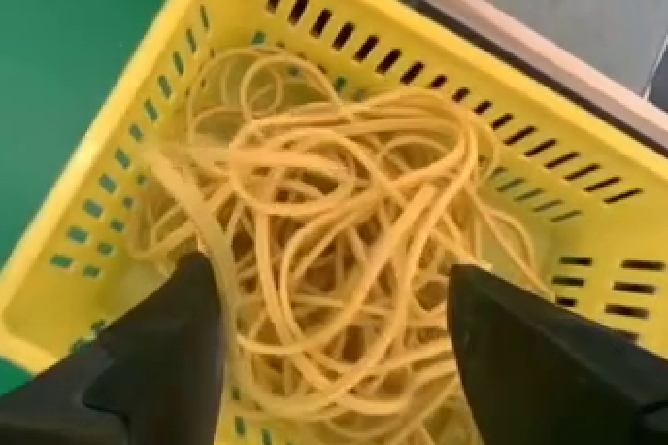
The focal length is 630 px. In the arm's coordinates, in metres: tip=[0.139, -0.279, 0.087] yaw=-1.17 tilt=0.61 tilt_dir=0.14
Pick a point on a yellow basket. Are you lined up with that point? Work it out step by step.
Yellow basket: pixel (628, 220)
Where the gripper would land if lowered vertically: (295, 295)
Offset right in the image ≈ 0.096 m
Offset up in the image ≈ 0.022 m
Image right, in the arm's axes = (cos(yaw), sin(yaw)) = (cos(-1.17), sin(-1.17)) = (0.390, -0.921)
Image up, in the arm's axes = (-sin(yaw), cos(yaw)) = (0.921, 0.390)
Move = offset right × image right + offset up × image up = 0.096 × (0.390, -0.921) + 0.022 × (0.921, 0.390) = (0.058, -0.080) m
Target = tip + move = (0.139, -0.279) + (0.058, -0.080) = (0.197, -0.359) m
Distance to move = √(0.058² + (-0.080)²) = 0.099 m
Lined up (within 0.02 m)? 0.099 ≥ 0.02, so no
